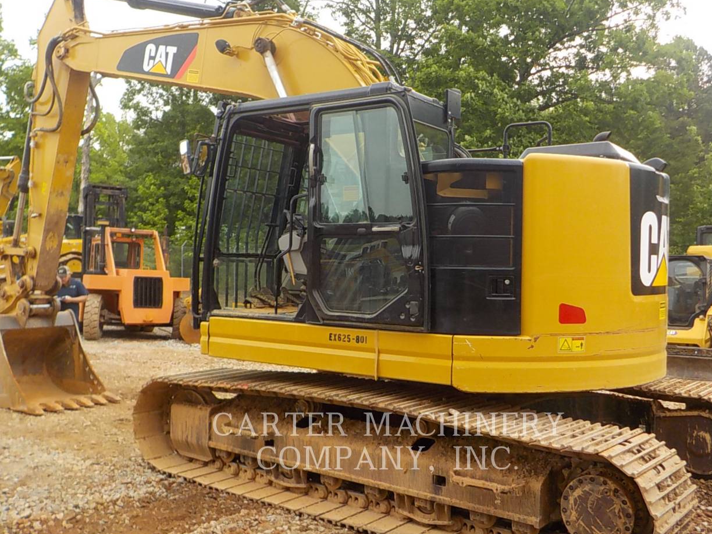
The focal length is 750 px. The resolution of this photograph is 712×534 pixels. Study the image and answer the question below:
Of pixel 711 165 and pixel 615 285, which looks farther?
pixel 711 165

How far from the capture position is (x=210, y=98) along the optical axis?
26343 mm

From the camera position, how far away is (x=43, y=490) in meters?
5.27

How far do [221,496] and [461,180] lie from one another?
9.10 ft

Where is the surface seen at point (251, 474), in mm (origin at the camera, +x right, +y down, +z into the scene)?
(-764, 1509, 5424)

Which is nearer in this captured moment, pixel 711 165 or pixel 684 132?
pixel 711 165

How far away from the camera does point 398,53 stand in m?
25.6

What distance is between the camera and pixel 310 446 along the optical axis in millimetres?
5067

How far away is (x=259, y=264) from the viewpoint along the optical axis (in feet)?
19.3

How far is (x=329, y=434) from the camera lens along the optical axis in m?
5.02

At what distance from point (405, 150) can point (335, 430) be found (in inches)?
76.5

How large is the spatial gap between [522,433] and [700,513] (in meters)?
1.87

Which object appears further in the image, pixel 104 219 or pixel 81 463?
pixel 104 219

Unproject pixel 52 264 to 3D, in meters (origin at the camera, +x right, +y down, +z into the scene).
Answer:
(-3.15, -0.02, 7.81)

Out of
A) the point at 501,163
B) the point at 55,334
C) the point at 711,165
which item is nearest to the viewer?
the point at 501,163

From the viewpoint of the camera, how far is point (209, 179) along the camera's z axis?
221 inches

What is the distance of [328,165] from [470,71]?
15.3 metres

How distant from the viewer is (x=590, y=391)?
5.16 metres

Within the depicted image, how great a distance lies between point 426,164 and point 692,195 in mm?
23666

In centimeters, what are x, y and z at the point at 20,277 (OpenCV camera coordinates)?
(-355, 11, 799)

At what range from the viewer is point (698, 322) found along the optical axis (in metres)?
9.83

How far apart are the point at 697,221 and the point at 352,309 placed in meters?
24.9

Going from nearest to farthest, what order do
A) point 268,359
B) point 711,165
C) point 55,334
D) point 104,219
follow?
1. point 268,359
2. point 55,334
3. point 104,219
4. point 711,165
